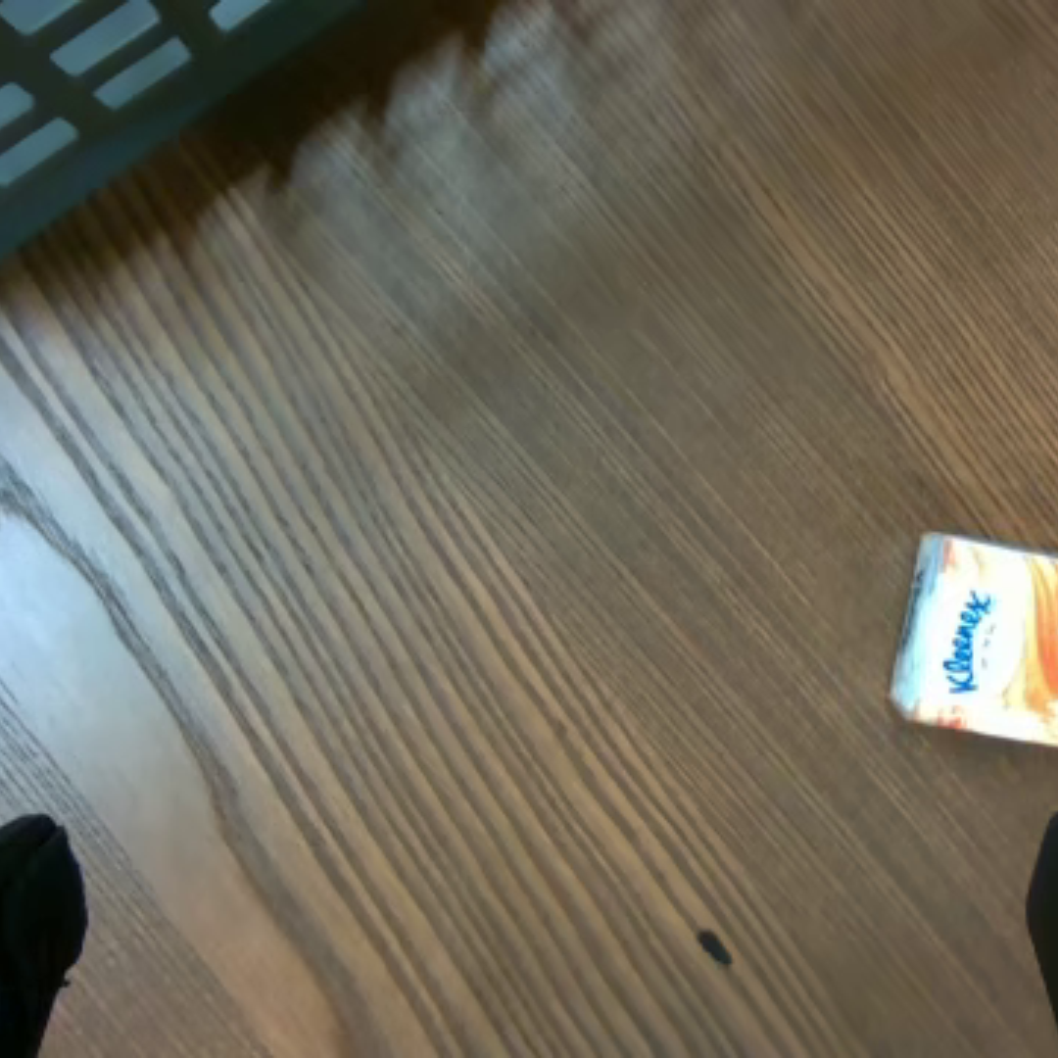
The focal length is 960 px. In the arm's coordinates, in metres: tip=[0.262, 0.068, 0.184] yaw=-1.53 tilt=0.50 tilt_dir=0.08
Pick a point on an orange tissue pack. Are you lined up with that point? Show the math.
Orange tissue pack: pixel (1047, 642)
Spot straight below the gripper: (566, 670)
Error right in the image ≈ 0.130 m
Error up in the image ≈ 0.013 m
Image right, in the arm's axes = (cos(yaw), sin(yaw)) = (cos(-1.53), sin(-1.53)) = (0.041, -0.999)
Image up, in the arm's axes = (-sin(yaw), cos(yaw)) = (0.999, 0.041)
Move = error right × image right + error up × image up = 0.130 × (0.041, -0.999) + 0.013 × (0.999, 0.041) = (0.018, -0.129) m
Goal = tip + move = (0.262, 0.068) + (0.018, -0.129) = (0.280, -0.061) m
Distance to move = √(0.018² + (-0.129)²) = 0.130 m
Lined up (within 0.02 m)? 0.130 ≥ 0.02, so no
